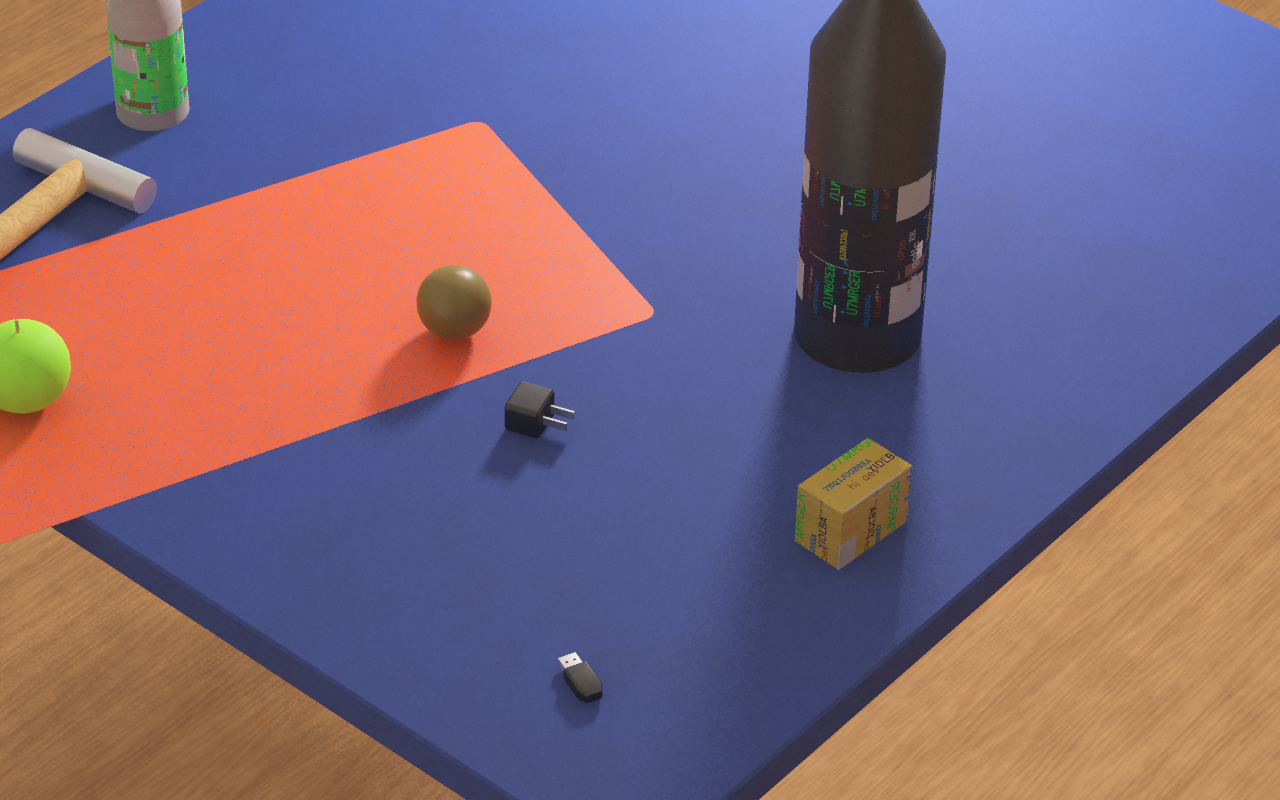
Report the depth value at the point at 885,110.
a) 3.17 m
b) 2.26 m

b

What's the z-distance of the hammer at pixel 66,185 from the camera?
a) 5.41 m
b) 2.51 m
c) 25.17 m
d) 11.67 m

b

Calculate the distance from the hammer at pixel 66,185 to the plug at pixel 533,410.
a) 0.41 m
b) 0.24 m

a

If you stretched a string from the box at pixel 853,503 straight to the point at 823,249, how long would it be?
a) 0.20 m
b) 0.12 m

a

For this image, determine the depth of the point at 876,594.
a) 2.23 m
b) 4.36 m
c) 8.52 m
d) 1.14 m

a

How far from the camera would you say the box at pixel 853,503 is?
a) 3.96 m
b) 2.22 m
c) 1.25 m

b

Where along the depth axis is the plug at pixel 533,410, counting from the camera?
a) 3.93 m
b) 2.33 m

b

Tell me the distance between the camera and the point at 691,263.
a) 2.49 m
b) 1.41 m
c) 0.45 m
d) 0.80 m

a

